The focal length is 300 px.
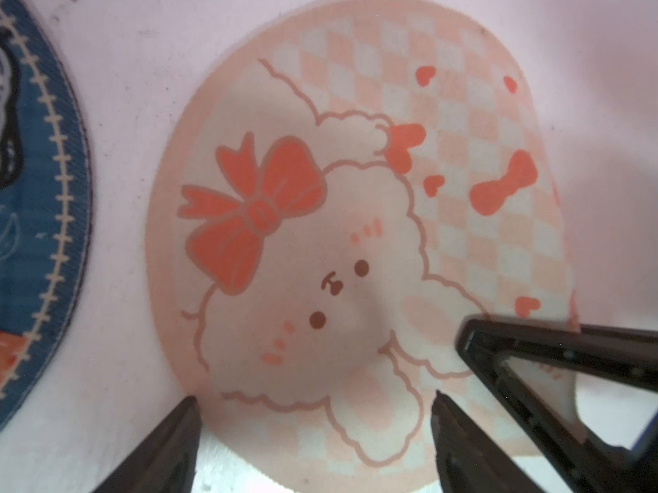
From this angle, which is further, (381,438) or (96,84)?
(381,438)

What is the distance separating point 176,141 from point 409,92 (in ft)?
0.30

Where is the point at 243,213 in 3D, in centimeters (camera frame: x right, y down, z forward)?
(-3.0, -1.1, 10.1)

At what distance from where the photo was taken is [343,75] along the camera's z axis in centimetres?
11.4

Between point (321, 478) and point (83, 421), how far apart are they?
3.25 inches

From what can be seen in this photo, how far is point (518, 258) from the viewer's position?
133mm

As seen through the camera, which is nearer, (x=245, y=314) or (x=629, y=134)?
(x=245, y=314)

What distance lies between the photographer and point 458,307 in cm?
12.6

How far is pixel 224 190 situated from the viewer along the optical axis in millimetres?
100

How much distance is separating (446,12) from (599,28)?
98mm

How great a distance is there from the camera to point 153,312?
0.306 ft

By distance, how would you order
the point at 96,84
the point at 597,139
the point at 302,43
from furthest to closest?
the point at 597,139 > the point at 302,43 > the point at 96,84

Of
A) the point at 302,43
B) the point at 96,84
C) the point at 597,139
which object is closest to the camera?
the point at 96,84

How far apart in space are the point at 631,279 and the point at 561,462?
0.13 metres

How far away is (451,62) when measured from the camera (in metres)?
0.13

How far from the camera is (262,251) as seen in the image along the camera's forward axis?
0.10 metres

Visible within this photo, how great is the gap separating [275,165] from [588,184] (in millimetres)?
160

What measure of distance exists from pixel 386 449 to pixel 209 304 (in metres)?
0.09

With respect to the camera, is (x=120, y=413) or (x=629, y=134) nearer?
(x=120, y=413)

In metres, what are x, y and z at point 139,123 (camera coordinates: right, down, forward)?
(-0.062, -0.038, 0.093)

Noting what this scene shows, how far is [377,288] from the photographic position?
0.378ft

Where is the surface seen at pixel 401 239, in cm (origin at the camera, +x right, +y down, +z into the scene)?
(2.8, -0.3, 11.8)

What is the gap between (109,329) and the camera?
0.293ft
